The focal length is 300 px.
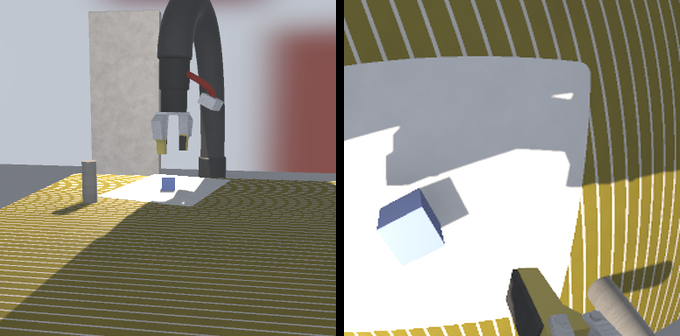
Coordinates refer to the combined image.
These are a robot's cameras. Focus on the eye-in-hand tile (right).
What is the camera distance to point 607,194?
24.2 centimetres

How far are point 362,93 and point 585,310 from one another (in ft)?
0.916

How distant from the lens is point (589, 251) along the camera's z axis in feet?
0.841

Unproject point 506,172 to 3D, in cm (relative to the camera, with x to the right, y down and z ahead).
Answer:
(-0.4, 0.3, 20.6)

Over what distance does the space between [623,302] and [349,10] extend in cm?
29.8

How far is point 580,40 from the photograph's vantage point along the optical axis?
197 mm

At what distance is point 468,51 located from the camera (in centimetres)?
17.5

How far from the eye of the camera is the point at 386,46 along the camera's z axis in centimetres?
15.8

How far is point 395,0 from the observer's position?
152 millimetres

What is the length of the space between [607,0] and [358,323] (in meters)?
0.321

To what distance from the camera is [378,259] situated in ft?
0.639

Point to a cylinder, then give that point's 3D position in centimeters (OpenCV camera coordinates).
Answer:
(621, 315), at (10.1, 11.8, 22.8)

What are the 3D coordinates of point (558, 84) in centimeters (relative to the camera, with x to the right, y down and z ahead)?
(3.3, -5.6, 20.0)

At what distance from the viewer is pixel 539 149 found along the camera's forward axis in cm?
20.9

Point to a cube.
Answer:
(409,227)
